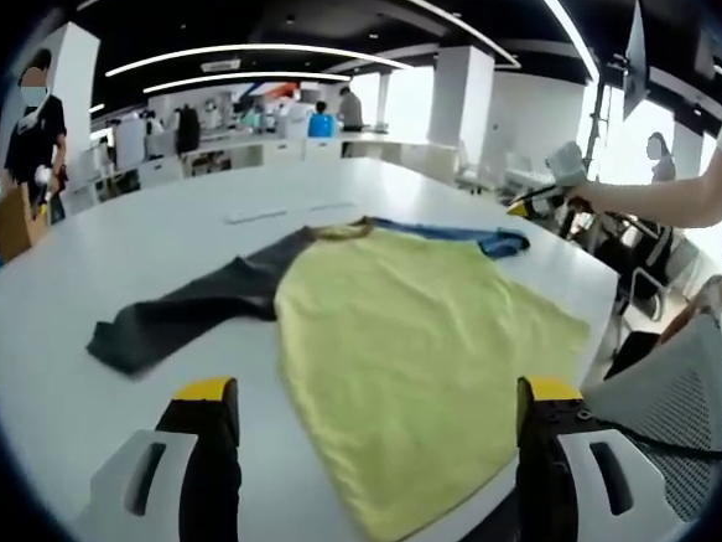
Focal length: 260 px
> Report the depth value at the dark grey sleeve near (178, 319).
0.244 metres
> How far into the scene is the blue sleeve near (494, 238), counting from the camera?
0.478 metres
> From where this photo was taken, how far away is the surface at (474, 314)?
0.290 metres
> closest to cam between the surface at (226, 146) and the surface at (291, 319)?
The surface at (291, 319)
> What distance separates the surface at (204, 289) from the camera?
0.292 metres
